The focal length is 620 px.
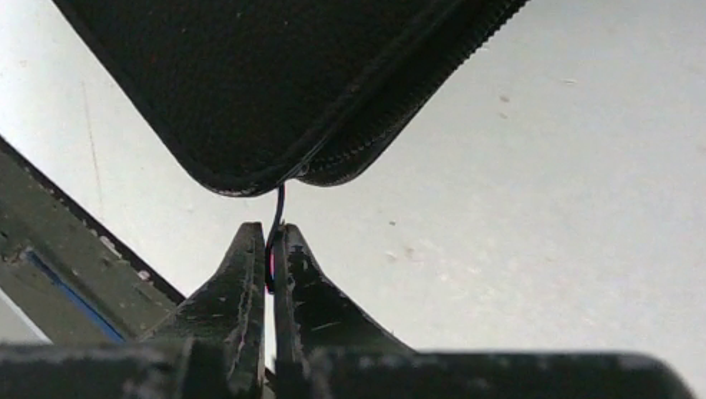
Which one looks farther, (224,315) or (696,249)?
(696,249)

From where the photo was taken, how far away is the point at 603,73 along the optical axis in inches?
6.14

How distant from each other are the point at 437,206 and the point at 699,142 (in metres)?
0.071

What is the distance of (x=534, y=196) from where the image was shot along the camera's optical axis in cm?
17.8

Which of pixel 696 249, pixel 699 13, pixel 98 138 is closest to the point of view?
pixel 699 13

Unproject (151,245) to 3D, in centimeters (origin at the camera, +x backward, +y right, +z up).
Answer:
(-28.4, -9.6, -2.2)

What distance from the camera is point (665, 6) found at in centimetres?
14.4

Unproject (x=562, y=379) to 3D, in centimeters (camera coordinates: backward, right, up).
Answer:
(-3.6, 1.1, -1.0)

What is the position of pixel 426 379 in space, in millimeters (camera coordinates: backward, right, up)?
(-35, 4, -10)

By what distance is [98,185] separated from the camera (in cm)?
28.8

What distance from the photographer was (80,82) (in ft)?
0.863

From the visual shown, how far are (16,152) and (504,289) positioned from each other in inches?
10.61

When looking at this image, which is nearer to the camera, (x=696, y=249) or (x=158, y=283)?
(x=696, y=249)

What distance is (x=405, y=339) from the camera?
0.225 metres

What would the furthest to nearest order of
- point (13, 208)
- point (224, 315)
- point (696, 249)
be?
point (13, 208), point (696, 249), point (224, 315)

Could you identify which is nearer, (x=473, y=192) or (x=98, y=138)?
(x=473, y=192)

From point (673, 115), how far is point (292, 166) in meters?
0.090

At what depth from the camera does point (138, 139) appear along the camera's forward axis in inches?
10.18

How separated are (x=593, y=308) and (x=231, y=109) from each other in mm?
117

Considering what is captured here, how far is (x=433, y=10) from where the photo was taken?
0.117 meters

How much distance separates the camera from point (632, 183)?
0.164m

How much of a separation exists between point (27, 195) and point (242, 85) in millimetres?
252

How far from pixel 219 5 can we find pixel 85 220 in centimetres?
21.4
